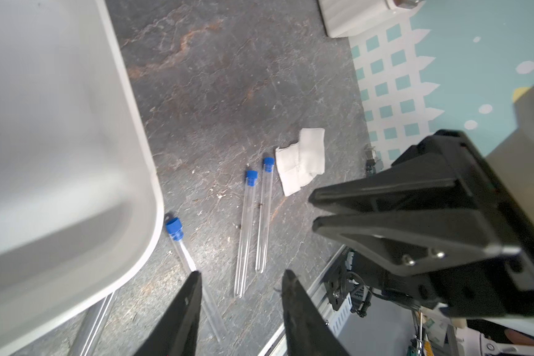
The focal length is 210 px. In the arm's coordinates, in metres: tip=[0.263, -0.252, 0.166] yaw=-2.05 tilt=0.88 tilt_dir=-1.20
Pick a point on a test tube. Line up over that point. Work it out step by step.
Test tube: at (252, 174)
Spot straight below the gripper: (146, 236)
Error right in the picture ≈ 0.141 m
Error up in the picture ≈ 0.067 m
Picture right, in the arm's axes = (cos(yaw), sin(yaw)) = (cos(-2.05), sin(-2.05)) = (-0.461, -0.887)
Picture up, in the arm's axes = (-sin(yaw), cos(yaw)) = (0.887, -0.461)
Move = error right · picture right + error up · picture up = 0.141 · (-0.461, -0.887) + 0.067 · (0.887, -0.461) = (-0.006, -0.156) m
Target = tip + move = (0.263, -0.252) + (-0.006, -0.156) = (0.257, -0.408) m
Distance to move = √((-0.006)² + (-0.156)²) = 0.156 m
Lined up before the move (within 0.02 m)? 0.156 ≥ 0.02, so no
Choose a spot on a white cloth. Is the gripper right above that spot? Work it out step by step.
White cloth: at (300, 159)
Spot straight below the gripper: (146, 236)
Error right in the picture ≈ 0.249 m
Error up in the picture ≈ 0.100 m
Picture right, in the arm's axes = (cos(yaw), sin(yaw)) = (cos(-2.05), sin(-2.05)) = (-0.461, -0.887)
Picture up, in the arm's axes = (-sin(yaw), cos(yaw)) = (0.887, -0.461)
Move = error right · picture right + error up · picture up = 0.249 · (-0.461, -0.887) + 0.100 · (0.887, -0.461) = (-0.026, -0.267) m
Target = tip + move = (0.263, -0.252) + (-0.026, -0.267) = (0.237, -0.519) m
Distance to move = √((-0.026)² + (-0.267)²) = 0.268 m
Lined up (within 0.02 m)? 0.268 ≥ 0.02, so no
